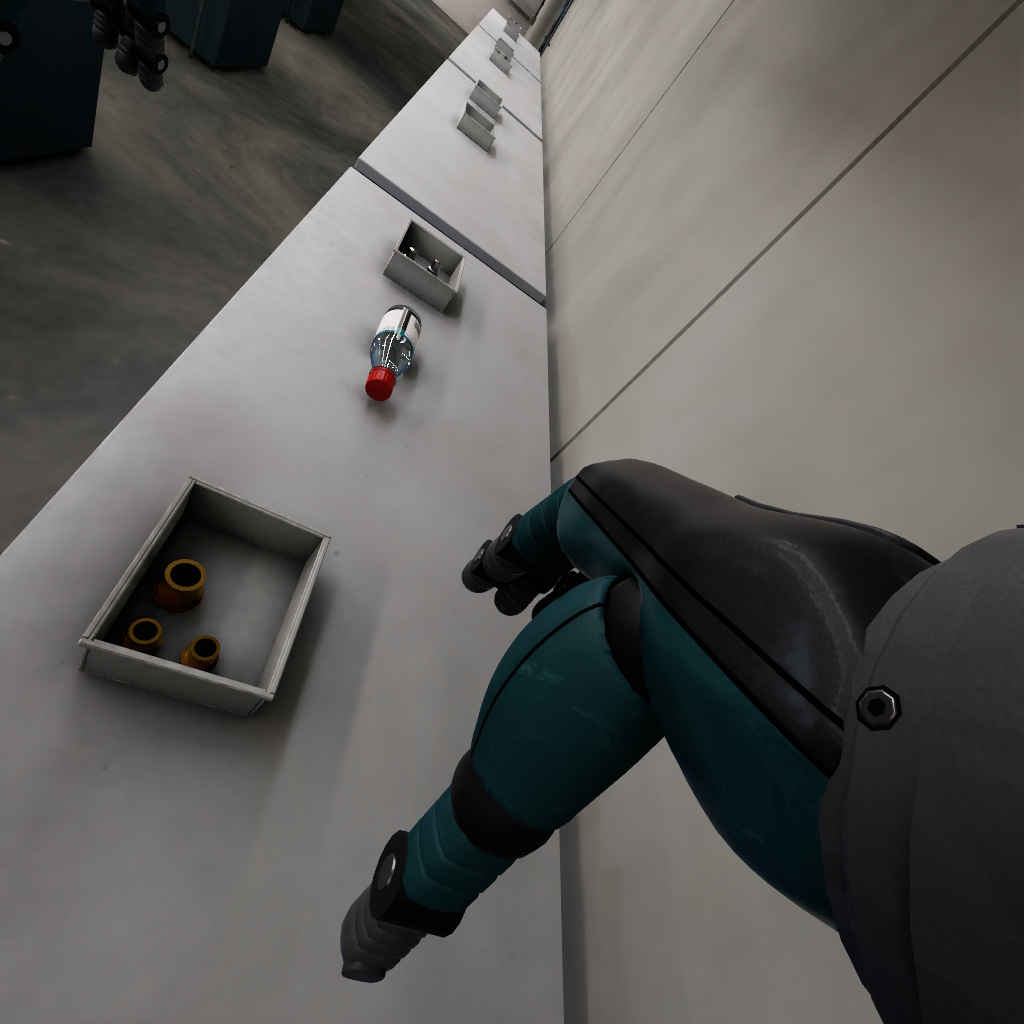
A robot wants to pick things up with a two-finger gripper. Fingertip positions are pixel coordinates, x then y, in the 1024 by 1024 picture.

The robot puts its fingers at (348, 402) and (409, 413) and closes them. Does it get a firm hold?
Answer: No

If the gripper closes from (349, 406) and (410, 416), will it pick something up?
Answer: No

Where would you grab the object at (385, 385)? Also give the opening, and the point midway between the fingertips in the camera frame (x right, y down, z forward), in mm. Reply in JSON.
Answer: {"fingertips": [[355, 379], [393, 402]], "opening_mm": 55, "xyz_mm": [-177, -157, 703]}

